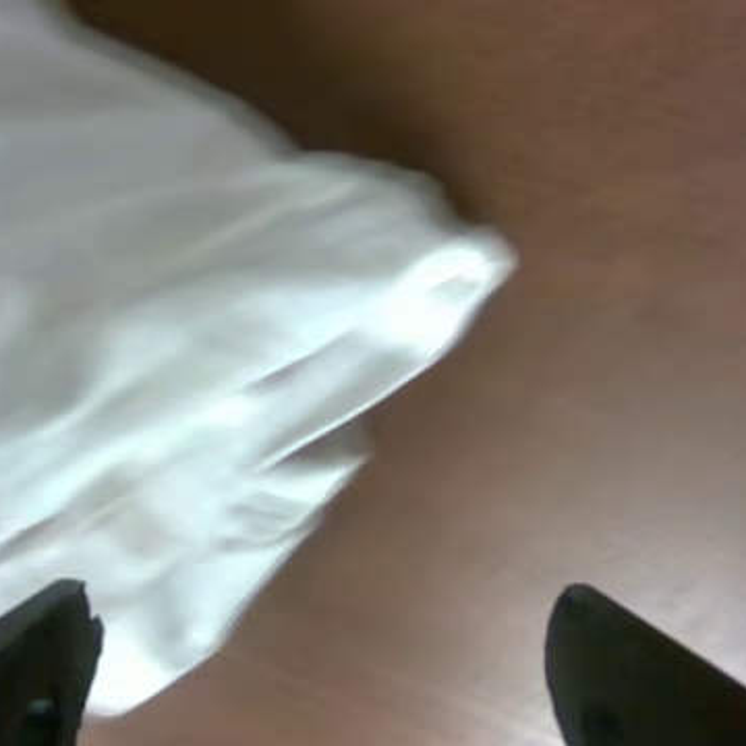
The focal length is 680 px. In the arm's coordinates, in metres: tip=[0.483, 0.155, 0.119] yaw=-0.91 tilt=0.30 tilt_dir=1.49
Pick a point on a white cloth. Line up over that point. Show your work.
White cloth: at (61, 334)
Where the gripper would land: (408, 394)
Gap right in the picture ≈ -0.092 m
Gap up in the picture ≈ 0.022 m
Picture right, in the arm's axes = (cos(yaw), sin(yaw)) = (cos(-0.91), sin(-0.91)) = (0.614, -0.790)
Picture up, in the arm's axes = (-sin(yaw), cos(yaw)) = (0.790, 0.614)
Move = gap right * picture right + gap up * picture up = -0.092 * (0.614, -0.790) + 0.022 * (0.790, 0.614) = (-0.039, 0.086) m
New position = tip + move = (0.483, 0.155) + (-0.039, 0.086) = (0.444, 0.241) m
Distance to move = sqrt((-0.039)^2 + 0.086^2) = 0.094 m
Lined up before moving (within 0.02 m)? 0.094 >= 0.02, so no
